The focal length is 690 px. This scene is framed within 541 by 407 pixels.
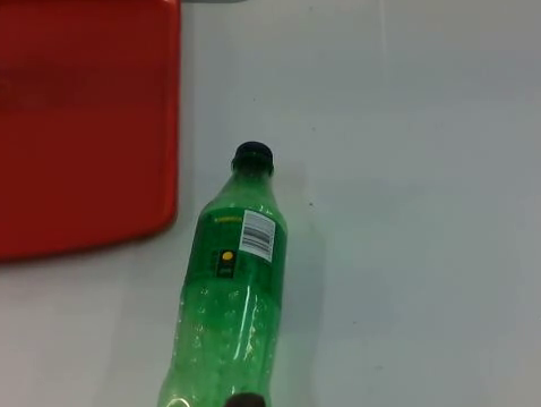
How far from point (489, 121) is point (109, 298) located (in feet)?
1.139

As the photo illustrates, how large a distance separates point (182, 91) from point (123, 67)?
6.4 centimetres

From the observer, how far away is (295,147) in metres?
0.575

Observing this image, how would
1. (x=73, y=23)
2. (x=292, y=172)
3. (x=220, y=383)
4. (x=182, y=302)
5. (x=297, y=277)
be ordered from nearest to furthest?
1. (x=220, y=383)
2. (x=182, y=302)
3. (x=297, y=277)
4. (x=292, y=172)
5. (x=73, y=23)

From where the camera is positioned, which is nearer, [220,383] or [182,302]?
[220,383]

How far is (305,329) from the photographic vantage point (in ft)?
1.486

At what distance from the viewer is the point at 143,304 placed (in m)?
0.470

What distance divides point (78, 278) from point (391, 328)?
0.219 metres

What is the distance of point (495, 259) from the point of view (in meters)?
0.490

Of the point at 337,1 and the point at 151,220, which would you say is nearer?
the point at 151,220

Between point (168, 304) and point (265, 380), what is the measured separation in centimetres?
10.8

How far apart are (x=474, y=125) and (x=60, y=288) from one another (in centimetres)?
35.9

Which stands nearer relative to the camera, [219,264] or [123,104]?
[219,264]

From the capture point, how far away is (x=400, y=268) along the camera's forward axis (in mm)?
486

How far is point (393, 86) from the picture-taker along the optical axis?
62.7 cm

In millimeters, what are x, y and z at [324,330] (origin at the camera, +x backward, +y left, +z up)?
(-452, -36, -84)

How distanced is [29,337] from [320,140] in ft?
0.899

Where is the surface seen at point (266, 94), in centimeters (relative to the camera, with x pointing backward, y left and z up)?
(-62.3, 0.3, 9.6)

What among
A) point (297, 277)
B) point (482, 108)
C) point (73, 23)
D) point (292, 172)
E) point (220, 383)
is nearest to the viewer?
point (220, 383)

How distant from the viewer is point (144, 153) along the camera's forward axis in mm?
569

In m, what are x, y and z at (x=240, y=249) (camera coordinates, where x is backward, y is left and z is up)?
(-0.426, 0.019, -0.029)

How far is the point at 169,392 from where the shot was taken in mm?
372

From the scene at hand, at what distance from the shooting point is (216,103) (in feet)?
2.020
